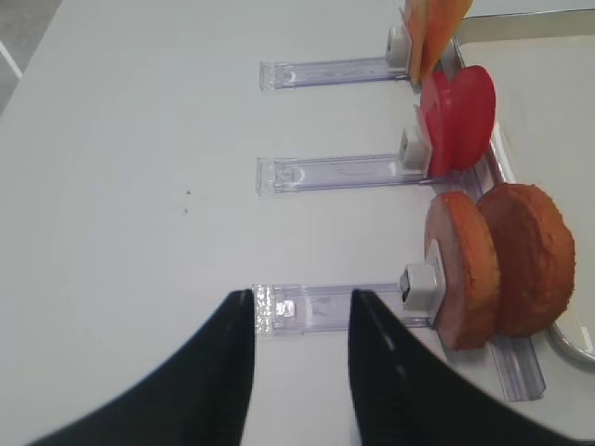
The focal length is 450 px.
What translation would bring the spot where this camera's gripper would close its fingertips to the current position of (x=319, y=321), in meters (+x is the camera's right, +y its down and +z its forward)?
(0.014, 0.056, 0.201)

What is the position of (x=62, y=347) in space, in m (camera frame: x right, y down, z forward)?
(-0.168, 0.103, 0.328)

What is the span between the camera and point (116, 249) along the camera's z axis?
372 mm

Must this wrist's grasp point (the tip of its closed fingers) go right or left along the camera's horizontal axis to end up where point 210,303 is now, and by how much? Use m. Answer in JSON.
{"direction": "left", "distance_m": 0.066}

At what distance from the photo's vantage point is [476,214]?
252 mm

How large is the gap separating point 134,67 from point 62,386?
0.35m

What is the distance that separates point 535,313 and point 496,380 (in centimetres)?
7.2

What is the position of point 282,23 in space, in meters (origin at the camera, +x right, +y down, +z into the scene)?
(-0.019, -0.212, 0.542)

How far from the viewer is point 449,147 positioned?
340mm

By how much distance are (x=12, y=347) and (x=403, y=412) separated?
1.158ft

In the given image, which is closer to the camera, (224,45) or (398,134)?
(398,134)

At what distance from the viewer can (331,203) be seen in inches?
15.06

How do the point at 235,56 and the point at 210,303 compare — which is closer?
the point at 210,303

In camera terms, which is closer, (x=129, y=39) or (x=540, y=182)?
(x=540, y=182)

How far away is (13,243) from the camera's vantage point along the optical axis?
386 millimetres

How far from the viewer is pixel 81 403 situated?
30.4 centimetres

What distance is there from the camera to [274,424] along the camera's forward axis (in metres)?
0.29

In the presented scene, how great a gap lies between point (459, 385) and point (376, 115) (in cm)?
38.5

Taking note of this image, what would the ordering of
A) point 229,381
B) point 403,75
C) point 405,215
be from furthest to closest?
1. point 403,75
2. point 405,215
3. point 229,381

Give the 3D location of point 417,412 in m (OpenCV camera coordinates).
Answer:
(0.017, 0.030, 0.066)

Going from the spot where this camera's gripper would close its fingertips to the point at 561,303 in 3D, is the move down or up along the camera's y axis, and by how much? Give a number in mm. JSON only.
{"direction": "down", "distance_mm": 24}

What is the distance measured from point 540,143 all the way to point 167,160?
33.6 centimetres

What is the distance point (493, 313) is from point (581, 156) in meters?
0.23

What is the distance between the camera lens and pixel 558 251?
0.24 meters

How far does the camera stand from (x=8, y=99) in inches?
19.89

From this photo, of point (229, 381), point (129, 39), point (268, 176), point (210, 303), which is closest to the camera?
point (229, 381)

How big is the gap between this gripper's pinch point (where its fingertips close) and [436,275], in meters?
0.18
